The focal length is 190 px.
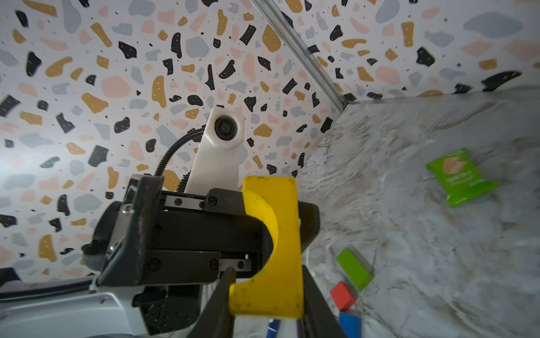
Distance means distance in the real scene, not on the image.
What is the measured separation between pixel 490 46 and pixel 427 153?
0.173m

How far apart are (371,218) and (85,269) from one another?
78.9 cm

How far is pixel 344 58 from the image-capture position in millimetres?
520

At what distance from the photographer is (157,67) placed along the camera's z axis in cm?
50.8

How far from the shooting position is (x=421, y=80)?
0.421 metres

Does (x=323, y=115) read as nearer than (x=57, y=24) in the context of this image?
No

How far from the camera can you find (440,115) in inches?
14.60

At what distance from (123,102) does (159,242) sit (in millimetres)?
518

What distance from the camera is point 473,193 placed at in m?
0.259

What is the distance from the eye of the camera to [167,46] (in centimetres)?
50.4

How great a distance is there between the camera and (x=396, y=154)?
39.5cm

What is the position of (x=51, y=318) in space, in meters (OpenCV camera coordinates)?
(-0.236, 0.156, 0.208)

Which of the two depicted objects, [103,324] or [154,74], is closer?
[103,324]

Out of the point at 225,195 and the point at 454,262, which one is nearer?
the point at 225,195

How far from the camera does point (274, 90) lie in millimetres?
612

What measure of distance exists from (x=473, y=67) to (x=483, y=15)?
0.087 m

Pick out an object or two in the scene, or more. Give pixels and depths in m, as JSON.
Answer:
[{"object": "yellow arch", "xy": [276, 234], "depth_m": 0.091}]

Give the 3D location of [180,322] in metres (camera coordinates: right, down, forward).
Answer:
(-0.103, 0.175, 0.228)
